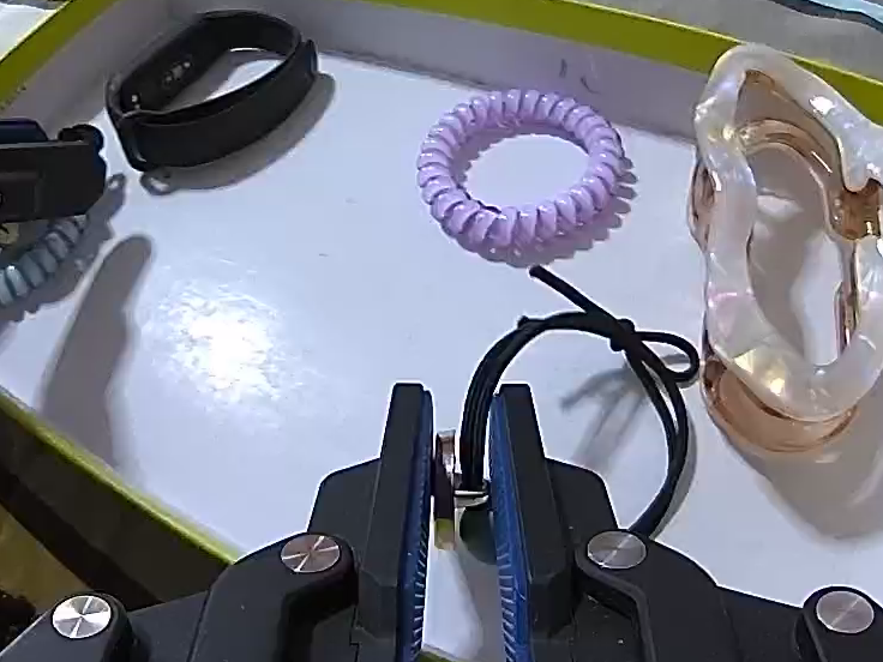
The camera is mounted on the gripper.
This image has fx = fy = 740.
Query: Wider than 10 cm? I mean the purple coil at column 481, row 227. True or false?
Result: false
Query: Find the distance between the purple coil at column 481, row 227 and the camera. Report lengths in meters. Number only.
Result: 0.172
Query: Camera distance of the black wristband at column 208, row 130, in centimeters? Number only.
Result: 19.2
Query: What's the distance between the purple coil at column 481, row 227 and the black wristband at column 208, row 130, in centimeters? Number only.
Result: 8.0
